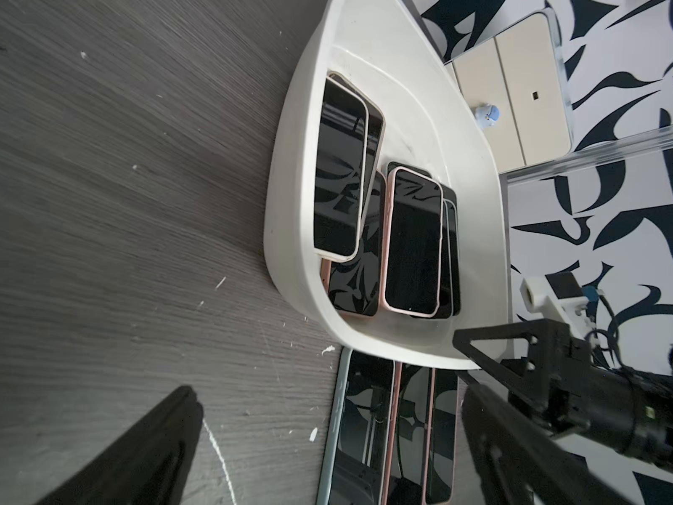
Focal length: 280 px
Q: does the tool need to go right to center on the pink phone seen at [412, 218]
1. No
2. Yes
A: 2.
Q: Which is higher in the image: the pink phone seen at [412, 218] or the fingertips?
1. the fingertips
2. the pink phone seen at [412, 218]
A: 2.
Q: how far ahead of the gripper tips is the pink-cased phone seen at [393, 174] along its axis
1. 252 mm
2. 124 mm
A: 1.
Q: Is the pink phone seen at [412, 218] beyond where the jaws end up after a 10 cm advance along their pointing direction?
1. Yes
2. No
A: 1.
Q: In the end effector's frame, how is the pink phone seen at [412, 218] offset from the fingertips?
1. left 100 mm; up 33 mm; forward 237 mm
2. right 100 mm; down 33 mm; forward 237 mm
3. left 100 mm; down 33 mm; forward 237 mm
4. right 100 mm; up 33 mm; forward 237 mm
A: 2.
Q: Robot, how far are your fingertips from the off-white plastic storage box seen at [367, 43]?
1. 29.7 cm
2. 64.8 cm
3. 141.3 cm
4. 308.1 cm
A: 1.
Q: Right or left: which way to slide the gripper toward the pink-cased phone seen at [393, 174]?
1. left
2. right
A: 2.
